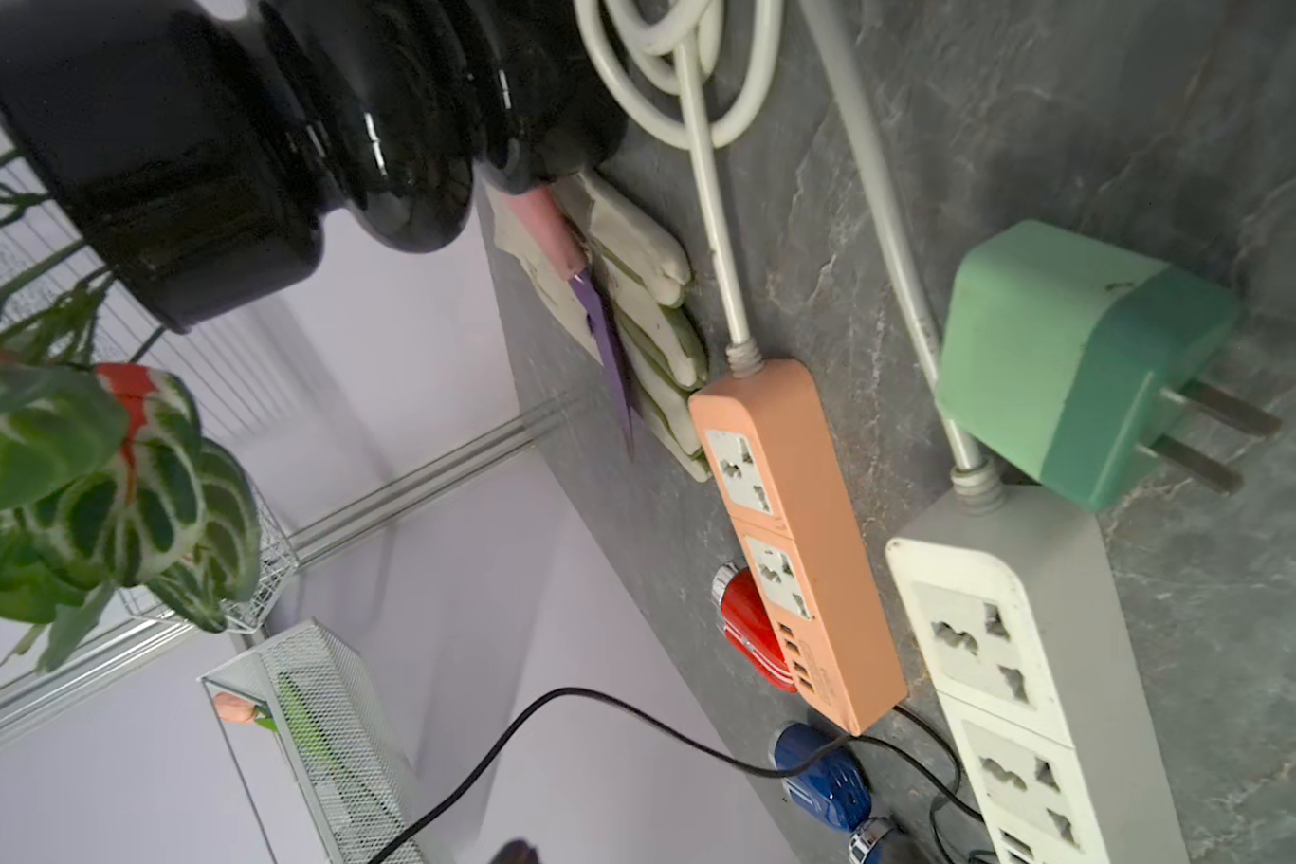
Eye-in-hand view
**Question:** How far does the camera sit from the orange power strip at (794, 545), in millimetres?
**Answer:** ~249 millimetres

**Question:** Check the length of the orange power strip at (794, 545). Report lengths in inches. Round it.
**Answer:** ~6 inches

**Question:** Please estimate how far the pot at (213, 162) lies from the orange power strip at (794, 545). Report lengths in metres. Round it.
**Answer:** ~0.22 metres

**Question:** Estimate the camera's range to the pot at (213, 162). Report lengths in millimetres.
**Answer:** ~190 millimetres

